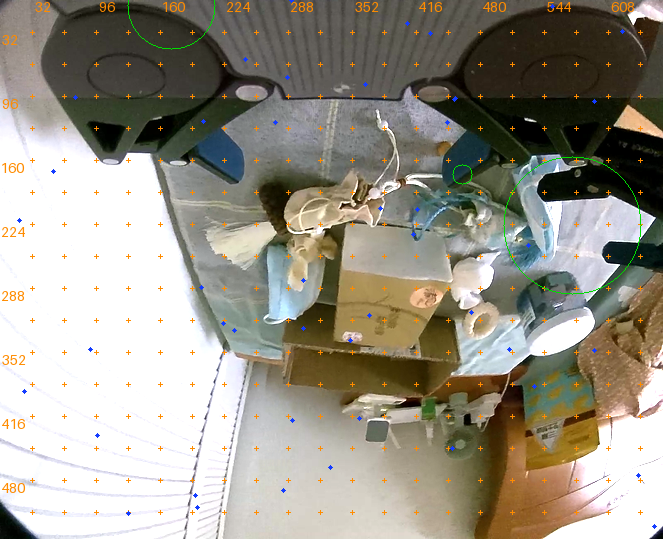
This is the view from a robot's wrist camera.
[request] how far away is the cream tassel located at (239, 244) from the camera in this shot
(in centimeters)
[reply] 29.1 centimeters
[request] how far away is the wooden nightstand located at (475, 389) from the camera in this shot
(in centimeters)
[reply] 78.7 centimeters
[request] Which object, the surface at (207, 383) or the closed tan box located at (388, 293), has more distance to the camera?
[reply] the surface at (207, 383)
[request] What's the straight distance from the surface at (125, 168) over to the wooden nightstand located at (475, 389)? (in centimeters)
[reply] 94.2 centimeters
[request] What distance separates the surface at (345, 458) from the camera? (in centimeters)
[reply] 85.5 centimeters
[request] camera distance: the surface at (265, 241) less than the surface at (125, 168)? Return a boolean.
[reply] false
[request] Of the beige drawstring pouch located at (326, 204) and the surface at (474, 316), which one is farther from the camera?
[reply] the surface at (474, 316)
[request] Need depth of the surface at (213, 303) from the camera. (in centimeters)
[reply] 40.0 centimeters
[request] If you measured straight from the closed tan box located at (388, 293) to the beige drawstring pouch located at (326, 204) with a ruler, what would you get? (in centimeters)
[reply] 9.7 centimeters
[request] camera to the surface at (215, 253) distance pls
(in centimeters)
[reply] 32.1 centimeters
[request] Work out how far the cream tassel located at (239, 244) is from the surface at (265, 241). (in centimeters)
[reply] 2.7 centimeters
